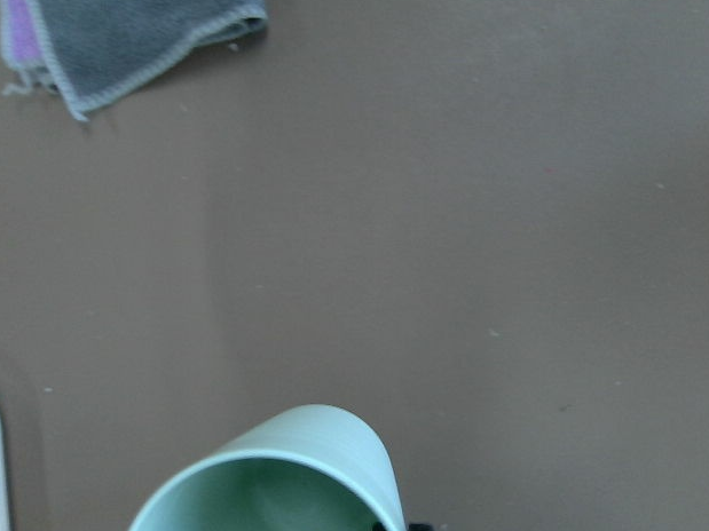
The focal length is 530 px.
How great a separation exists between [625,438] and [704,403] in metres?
0.035

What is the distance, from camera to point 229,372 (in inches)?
10.03

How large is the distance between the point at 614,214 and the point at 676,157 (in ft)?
0.110

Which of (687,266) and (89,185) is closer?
(687,266)

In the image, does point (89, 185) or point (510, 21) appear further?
point (89, 185)

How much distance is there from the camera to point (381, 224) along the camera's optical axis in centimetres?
23.9

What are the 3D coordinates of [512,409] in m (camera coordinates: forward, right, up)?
(0.234, 0.070, -0.063)

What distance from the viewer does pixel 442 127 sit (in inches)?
9.17

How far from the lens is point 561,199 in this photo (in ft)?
0.741

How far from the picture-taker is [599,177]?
0.732 feet

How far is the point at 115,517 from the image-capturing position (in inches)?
10.56

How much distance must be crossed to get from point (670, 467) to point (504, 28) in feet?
0.658

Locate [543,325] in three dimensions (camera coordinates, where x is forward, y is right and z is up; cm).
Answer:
(23.0, 8.2, -2.6)

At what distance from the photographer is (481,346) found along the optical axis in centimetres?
23.5

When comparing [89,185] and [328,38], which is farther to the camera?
[89,185]

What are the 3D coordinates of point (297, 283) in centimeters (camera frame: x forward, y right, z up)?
(24.7, -2.7, -0.8)

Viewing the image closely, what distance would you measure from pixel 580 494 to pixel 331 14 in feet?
0.787

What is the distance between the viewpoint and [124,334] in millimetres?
263

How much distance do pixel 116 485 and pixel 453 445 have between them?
170 millimetres

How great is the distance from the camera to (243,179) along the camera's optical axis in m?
0.249

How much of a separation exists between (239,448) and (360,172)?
0.128m
